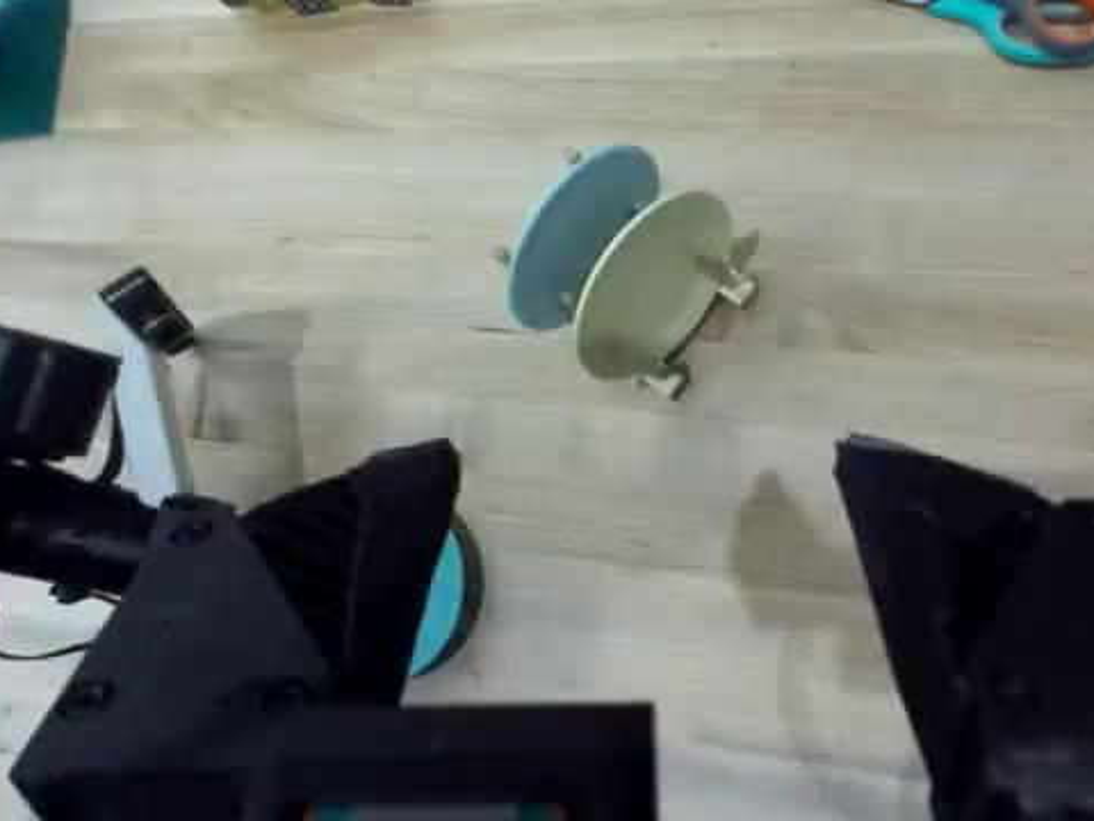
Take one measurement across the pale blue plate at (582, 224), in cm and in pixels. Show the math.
Physical size ≈ 10.5 cm
Edges: (516, 315), (634, 147)
Size in pixels = √((634 − 516)² + (315 − 147)²) = 205 px
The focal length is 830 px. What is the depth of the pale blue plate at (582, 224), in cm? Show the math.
Depth = focal length × physical size ÷ size in pixels = 830 × 10.5 ÷ 205 = 42.5 cm
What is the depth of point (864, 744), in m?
0.441
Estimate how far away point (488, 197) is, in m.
0.551
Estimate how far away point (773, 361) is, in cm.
48.6
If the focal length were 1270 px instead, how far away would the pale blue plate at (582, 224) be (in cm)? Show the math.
Depth = focal length × physical size ÷ size in pixels = 1270 × 10.5 ÷ 205 = 65.0 cm
